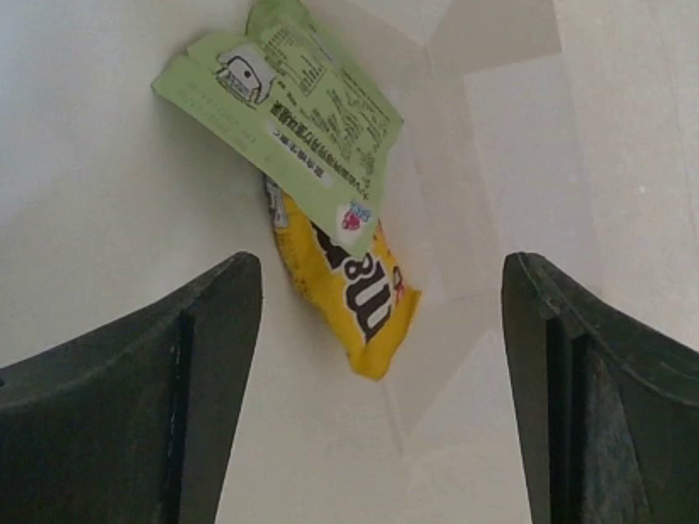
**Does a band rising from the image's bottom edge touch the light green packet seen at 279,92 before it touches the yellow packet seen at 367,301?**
No.

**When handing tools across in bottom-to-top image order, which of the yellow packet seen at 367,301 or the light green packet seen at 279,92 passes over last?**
The light green packet.

